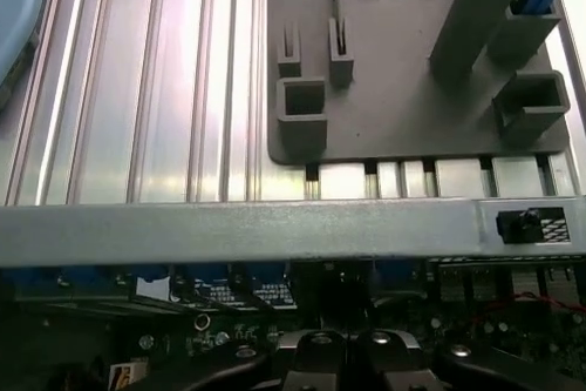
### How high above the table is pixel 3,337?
about 11.8 cm

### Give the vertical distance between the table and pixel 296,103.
about 3.2 cm

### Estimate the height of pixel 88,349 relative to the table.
about 4.9 cm

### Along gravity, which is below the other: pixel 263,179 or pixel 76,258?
pixel 263,179

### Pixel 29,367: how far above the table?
about 9.7 cm

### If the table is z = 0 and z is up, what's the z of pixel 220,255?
about 16.9 cm

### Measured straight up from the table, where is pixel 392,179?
about 0.0 cm

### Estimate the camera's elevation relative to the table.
about 29.3 cm

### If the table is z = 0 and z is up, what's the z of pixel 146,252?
about 16.9 cm

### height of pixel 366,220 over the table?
about 17.0 cm

